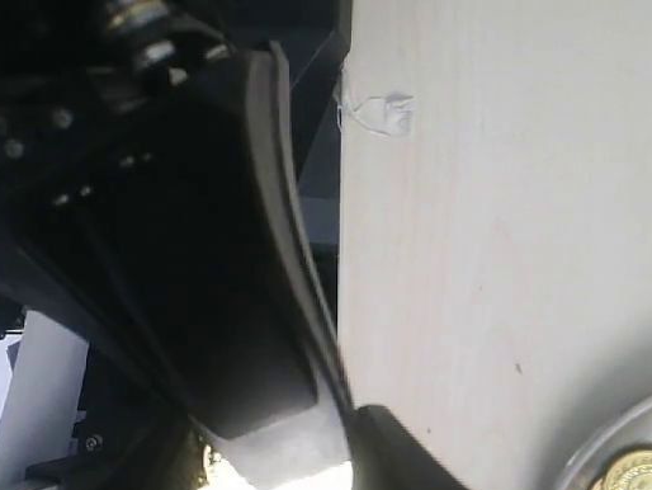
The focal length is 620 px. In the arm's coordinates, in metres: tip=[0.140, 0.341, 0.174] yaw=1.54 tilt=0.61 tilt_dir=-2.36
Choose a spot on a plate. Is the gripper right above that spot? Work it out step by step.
Plate: at (645, 425)
Spot straight below the gripper: (275, 455)
Offset right in the image ≈ 0.076 m
Offset up in the image ≈ -0.015 m (measured in the arm's xy plane; from this camera angle, the point appears above the landing spot)
Image right, in the arm's axes = (cos(yaw), sin(yaw)) = (cos(1.54), sin(1.54)) = (0.031, 1.000)
Image up, in the arm's axes = (-sin(yaw), cos(yaw)) = (-1.000, 0.031)
Move = offset right × image right + offset up × image up = 0.076 × (0.031, 1.000) + (-0.015) × (-1.000, 0.031) = (0.017, 0.076) m
Target = tip + move = (0.140, 0.341) + (0.017, 0.076) = (0.157, 0.417) m
Distance to move = √(0.017² + 0.076²) = 0.078 m
Lined up (within 0.02 m)? 0.078 ≥ 0.02, so no
